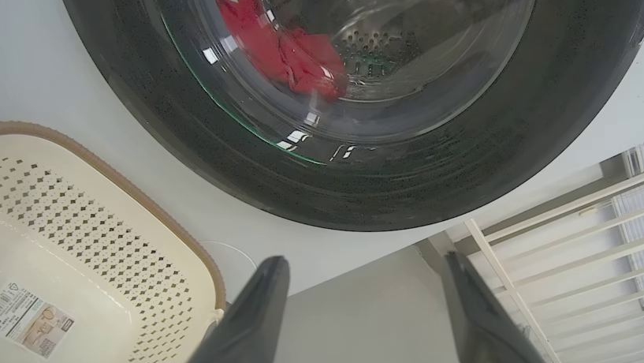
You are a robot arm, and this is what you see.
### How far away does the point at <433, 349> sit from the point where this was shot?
Roughly 123.7cm.

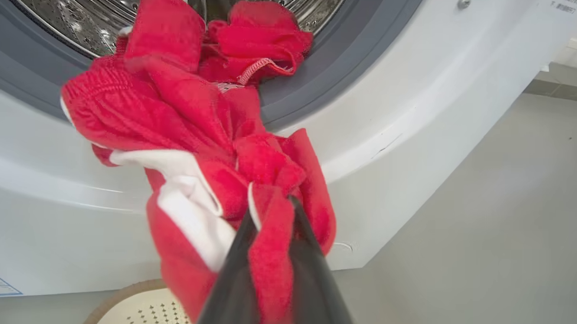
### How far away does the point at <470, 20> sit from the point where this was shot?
Roughly 21.9cm.

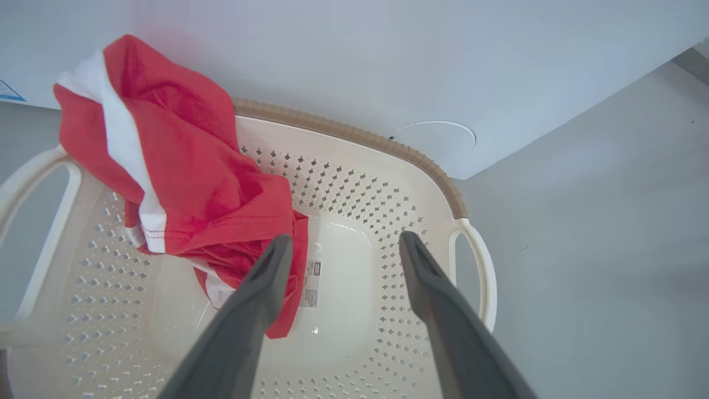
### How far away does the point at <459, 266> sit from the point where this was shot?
Roughly 39.9cm.

